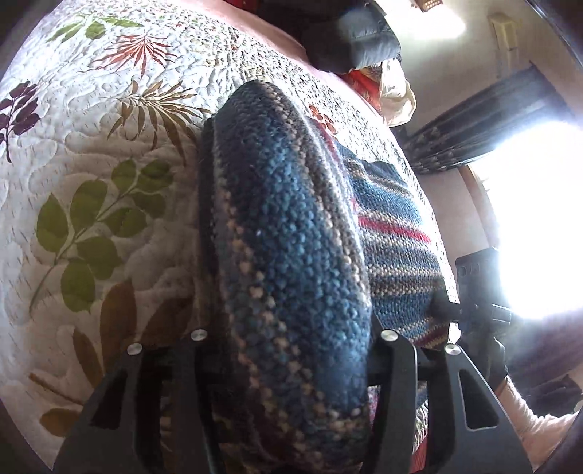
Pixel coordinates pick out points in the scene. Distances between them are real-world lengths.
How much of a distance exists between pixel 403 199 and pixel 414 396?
0.634 ft

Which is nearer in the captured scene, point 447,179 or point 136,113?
point 136,113

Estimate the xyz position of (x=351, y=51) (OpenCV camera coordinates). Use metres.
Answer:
(0.144, -0.465, 0.396)

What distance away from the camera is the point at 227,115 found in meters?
0.101

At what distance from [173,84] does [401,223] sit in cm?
23.5

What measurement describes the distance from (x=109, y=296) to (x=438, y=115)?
3150 millimetres

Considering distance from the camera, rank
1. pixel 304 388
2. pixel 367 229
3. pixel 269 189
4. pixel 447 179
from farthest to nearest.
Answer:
pixel 447 179 > pixel 367 229 > pixel 269 189 > pixel 304 388

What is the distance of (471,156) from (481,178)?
0.869ft

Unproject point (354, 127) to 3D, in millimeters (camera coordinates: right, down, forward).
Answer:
(136, -247, 435)

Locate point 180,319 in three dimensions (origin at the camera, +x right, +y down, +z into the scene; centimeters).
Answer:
(-5.6, 4.0, 9.8)

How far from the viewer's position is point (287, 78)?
313mm

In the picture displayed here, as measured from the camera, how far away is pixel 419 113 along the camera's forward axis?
222.7 cm

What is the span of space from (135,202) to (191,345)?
0.081m

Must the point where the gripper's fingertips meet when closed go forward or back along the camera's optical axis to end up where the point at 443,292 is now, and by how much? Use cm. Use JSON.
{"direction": "forward", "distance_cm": 4.9}

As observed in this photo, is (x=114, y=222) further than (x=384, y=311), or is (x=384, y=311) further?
(x=384, y=311)

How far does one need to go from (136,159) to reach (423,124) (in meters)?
3.060

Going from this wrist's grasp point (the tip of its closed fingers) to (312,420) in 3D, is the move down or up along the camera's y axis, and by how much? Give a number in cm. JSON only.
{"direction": "down", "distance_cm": 2.2}

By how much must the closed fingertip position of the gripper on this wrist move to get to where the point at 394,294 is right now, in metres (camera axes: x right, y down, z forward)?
(0.068, 0.002, 0.005)

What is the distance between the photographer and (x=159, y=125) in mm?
122

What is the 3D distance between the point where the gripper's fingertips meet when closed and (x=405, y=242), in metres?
0.101

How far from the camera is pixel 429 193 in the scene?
7.187 ft

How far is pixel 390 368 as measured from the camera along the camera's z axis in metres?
0.061

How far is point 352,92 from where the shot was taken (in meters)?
0.612

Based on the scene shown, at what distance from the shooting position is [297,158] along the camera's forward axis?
0.088 meters

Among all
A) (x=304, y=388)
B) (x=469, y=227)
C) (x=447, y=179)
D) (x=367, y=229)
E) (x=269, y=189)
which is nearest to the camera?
(x=304, y=388)

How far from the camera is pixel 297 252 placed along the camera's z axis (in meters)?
0.074

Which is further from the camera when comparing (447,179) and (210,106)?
(447,179)
